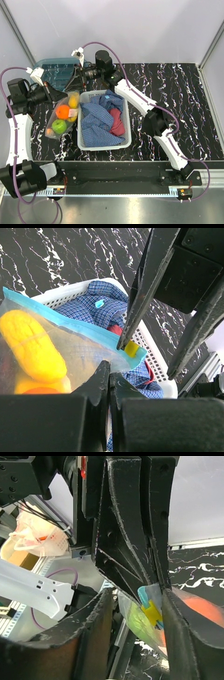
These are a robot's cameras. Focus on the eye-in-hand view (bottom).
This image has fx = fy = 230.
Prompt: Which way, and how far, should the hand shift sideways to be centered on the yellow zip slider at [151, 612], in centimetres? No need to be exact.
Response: 1 cm right

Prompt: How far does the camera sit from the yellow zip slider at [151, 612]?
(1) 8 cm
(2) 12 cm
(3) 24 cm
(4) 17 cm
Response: (4)

